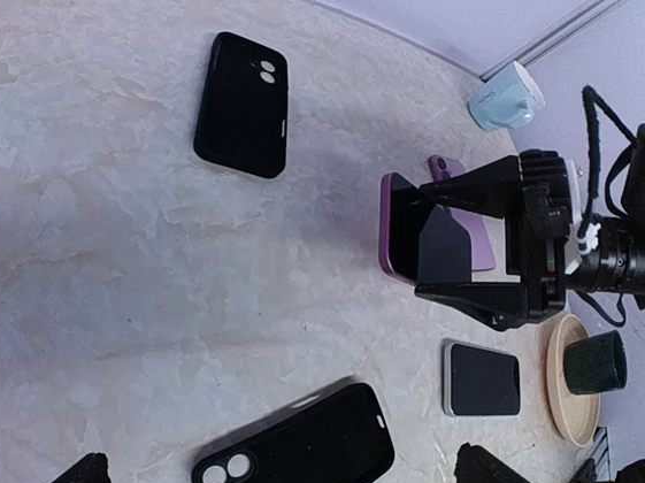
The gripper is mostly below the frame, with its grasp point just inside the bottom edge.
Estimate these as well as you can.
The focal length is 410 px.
sideways move to the purple phone @ (x=485, y=261)	24.6 cm to the right
camera range to the purple phone @ (x=485, y=261)	43.9 cm
